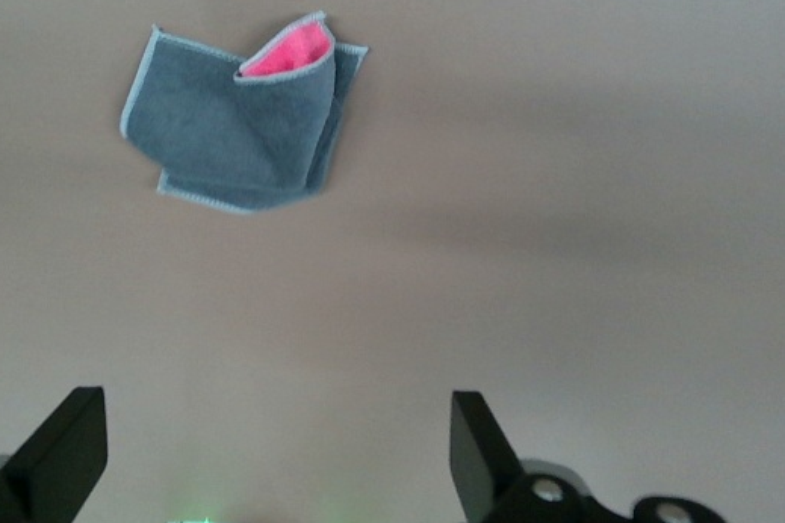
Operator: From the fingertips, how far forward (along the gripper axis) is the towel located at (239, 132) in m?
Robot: about 0.291 m
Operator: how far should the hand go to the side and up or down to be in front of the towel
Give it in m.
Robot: left 0.049 m, then up 0.071 m
